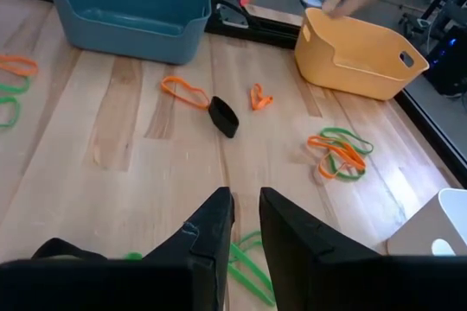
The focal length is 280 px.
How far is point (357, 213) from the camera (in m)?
0.312
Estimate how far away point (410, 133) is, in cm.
45.3
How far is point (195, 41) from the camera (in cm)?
39.3
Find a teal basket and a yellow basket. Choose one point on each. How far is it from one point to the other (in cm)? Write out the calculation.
Teal basket: at (119, 17), depth ~ 46.4 cm
Yellow basket: at (356, 59), depth ~ 55.7 cm
Gap across the image ~ 43.8 cm
Depth gap = 55.7 - 46.4 = 9.3 cm
Distance = sqrt(gap across the image**2 + depth gap**2) = sqrt(43.8**2 + 9.3**2) = 44.8 cm
